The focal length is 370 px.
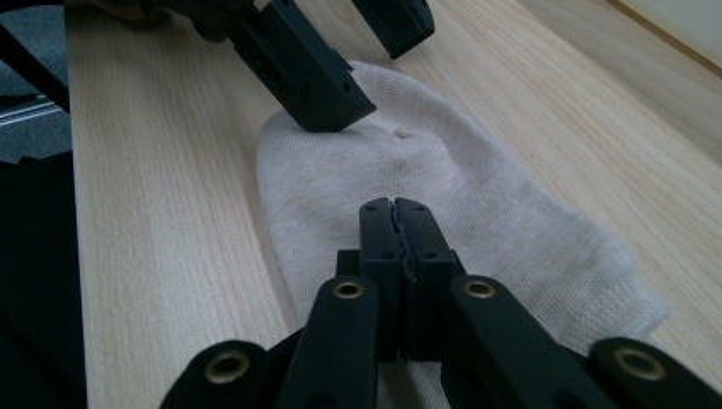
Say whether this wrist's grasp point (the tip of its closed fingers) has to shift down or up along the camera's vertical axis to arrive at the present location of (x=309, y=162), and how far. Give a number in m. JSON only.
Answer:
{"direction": "up", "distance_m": 0.019}

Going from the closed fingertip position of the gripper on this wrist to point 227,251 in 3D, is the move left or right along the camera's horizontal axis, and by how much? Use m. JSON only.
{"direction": "left", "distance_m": 0.051}

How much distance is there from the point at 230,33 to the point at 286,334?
0.288 ft

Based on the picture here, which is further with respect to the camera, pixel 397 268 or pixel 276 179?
pixel 276 179

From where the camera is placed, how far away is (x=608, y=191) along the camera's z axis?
0.13 meters

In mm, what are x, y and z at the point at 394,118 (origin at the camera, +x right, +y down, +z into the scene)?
(12, -30, 128)

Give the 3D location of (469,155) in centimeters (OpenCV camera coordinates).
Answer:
(3.3, -1.5, 11.3)

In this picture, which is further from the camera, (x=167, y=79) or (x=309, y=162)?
(x=167, y=79)

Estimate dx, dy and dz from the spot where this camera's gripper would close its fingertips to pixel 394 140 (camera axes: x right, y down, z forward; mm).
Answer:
(2, -27, 6)

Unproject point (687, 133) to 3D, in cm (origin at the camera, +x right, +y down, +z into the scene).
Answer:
(12.6, -2.7, 14.2)

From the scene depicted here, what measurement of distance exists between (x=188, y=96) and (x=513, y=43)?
147 millimetres

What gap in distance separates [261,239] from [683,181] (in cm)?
14.8

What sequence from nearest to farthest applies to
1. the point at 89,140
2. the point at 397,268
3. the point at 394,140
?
the point at 397,268 → the point at 394,140 → the point at 89,140

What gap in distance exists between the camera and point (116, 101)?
0.15 meters

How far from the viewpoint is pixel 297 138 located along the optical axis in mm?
115

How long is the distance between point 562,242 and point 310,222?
0.06m

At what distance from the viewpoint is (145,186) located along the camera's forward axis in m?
0.13

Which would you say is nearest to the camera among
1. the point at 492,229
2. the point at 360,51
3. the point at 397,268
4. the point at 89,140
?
the point at 397,268

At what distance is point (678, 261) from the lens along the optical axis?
114mm

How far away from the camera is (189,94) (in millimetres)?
154

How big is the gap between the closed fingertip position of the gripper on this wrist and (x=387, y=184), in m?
0.01

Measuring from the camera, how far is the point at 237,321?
0.345ft

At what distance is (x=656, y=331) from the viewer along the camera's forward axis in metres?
0.10

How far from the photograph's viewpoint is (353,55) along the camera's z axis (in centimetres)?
16.7

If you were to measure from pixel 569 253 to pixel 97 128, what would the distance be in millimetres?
168

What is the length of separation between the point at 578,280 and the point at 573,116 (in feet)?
0.29

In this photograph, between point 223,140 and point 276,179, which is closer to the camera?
point 276,179
